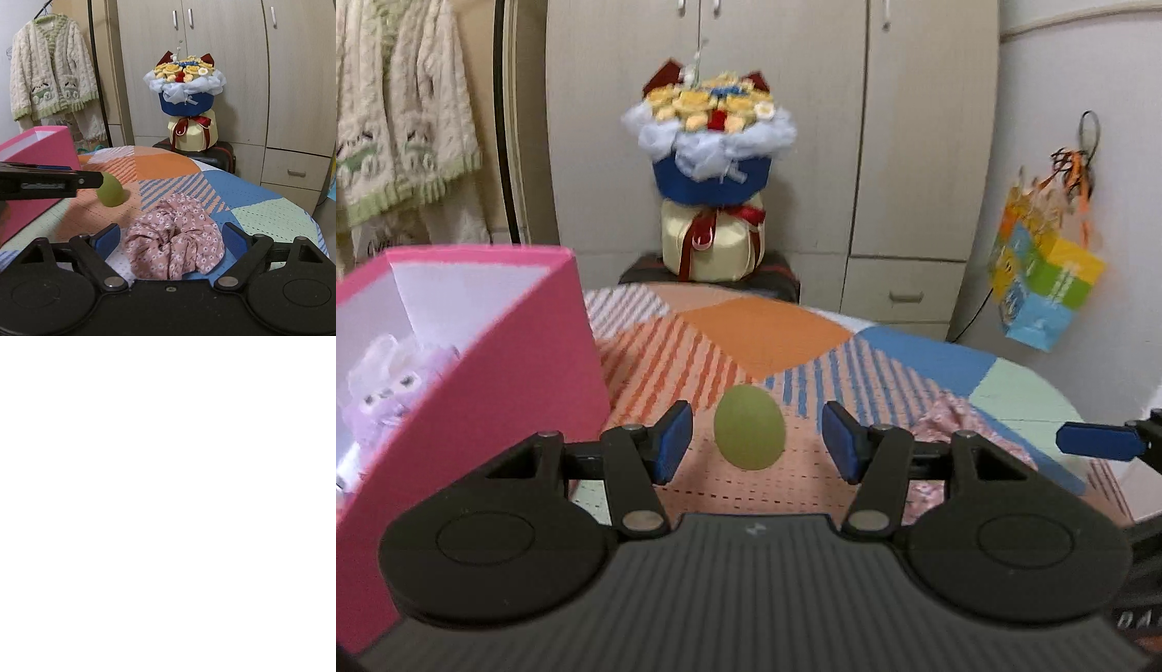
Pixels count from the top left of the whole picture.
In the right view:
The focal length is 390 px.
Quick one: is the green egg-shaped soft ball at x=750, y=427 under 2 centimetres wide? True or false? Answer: False
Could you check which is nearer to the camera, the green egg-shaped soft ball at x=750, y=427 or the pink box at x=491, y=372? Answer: pink box
